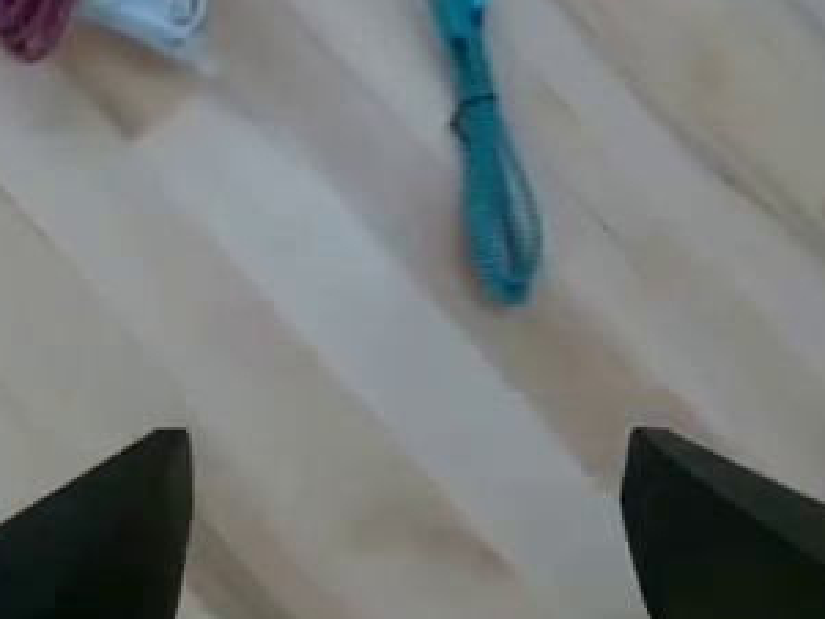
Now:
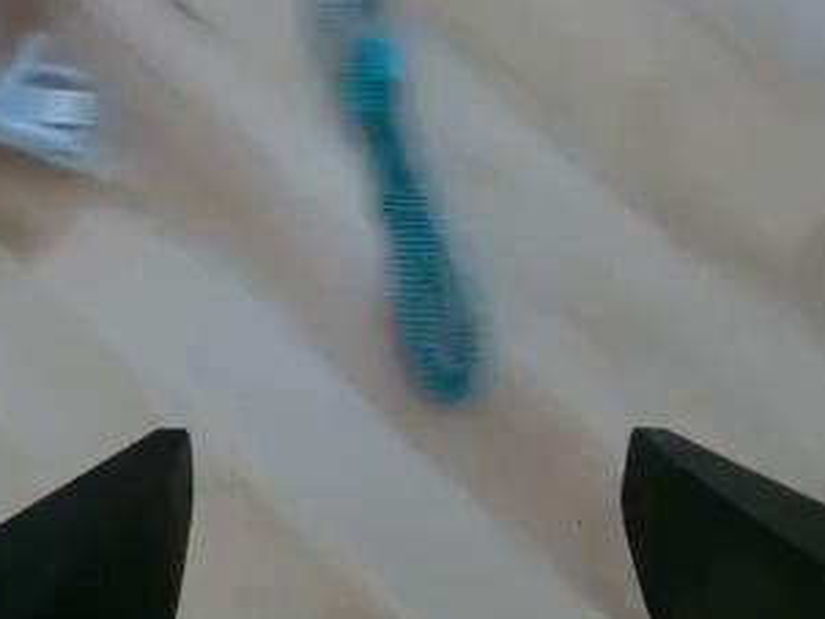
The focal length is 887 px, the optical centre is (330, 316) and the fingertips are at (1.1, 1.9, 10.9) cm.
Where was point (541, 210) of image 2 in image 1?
[601, 144]
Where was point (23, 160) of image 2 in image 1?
[136, 47]
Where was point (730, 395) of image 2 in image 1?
[748, 327]
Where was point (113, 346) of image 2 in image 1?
[205, 227]
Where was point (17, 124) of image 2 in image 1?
[136, 15]
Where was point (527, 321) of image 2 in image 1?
[577, 241]
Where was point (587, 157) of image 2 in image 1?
[647, 98]
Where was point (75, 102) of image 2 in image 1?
out of view
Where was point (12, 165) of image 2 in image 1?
[124, 51]
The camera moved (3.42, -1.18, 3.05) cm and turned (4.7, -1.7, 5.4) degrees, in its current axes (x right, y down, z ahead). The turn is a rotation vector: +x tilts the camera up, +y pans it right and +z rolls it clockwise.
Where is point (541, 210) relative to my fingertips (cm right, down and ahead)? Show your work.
Same point in image 1: (601, 144)
Lens distortion: small
Without the rotation = (601, 144) rotated by (-4.7, 1.7, -5.4) degrees = (612, 191)
Disparity in x = 612 - 541 = 71 px
Pixels from centre = 612 - 330 = 282 px
Depth = (focal length * move right - pixels from centre * move ahead) / disparity = (887 * 3.42 - 282 * 3.05) / 71 = (3033.54 - 860.1) / 71 = 2173.44 / 71 = 30.6 cm
Right of the camera = (x - centre x) * depth / focal length = (541 - 330) * 30.6 / 887 = 7.3 cm
Down from the camera = (y - centre y) * depth / focal length = (210 - 316) * 30.6 / 887 = -3.7 cm
Offset = (right, down, depth) - fingertips = (7.3, -3.7, 30.6) - (1.1, 1.9, 10.9) = (6.2, -5.6, 19.7) cm
Would the fingertips close on that exact spot? no
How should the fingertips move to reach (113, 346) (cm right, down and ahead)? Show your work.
Same point in image 1: (205, 227)
Lens distortion: small
Without the rotation = (205, 227) rotated by (-4.7, 1.7, -5.4) degrees = (228, 311)
Disparity in x = 228 - 113 = 115 px
Pixels from centre = 228 - 330 = -102 px
Depth = (focal length * move right - pixels from centre * move ahead) / disparity = (887 * 3.42 - (-102) * 3.05) / 115 = (3033.54 - (-311.1)) / 115 = 3344.64 / 115 = 29.1 cm
Right of the camera = (x - centre x) * depth / focal length = (113 - 330) * 29.1 / 887 = -7.1 cm
Down from the camera = (y - centre y) * depth / focal length = (346 - 316) * 29.1 / 887 = 1.0 cm
Offset = (right, down, depth) - fingertips = (-7.1, 1.0, 29.1) - (1.1, 1.9, 10.9) = (-8.2, -0.9, 18.2) cm
Would the fingertips close on that exact spot? no
